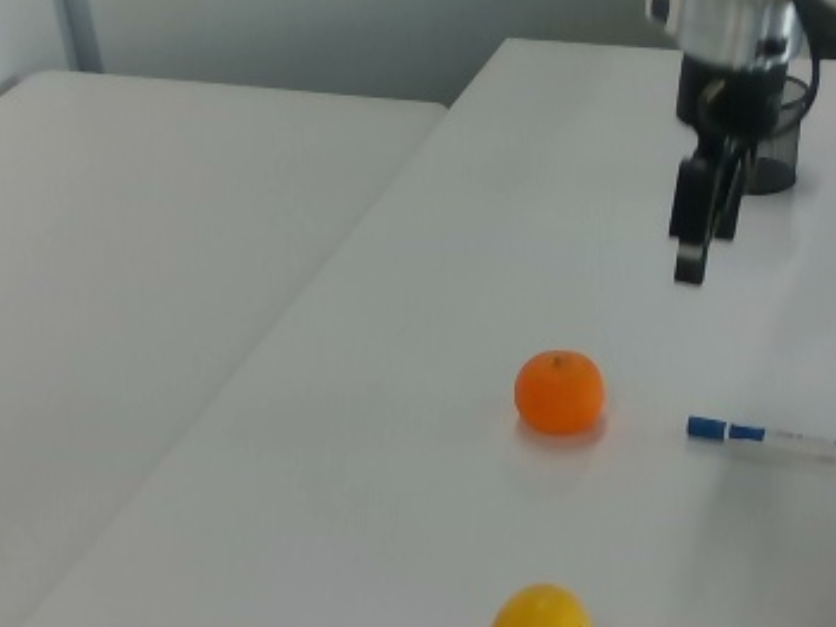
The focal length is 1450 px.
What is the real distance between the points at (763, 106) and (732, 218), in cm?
13.7
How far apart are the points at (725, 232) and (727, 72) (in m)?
0.14
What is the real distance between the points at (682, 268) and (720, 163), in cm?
8.2
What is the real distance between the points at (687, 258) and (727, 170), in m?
0.07
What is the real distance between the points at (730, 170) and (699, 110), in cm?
5.3
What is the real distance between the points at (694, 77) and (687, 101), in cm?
2.0
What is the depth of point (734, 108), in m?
1.02
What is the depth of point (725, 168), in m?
1.05
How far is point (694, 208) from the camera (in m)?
1.03
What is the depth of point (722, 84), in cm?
102.6
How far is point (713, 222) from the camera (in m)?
1.05
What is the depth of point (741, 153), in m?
1.08
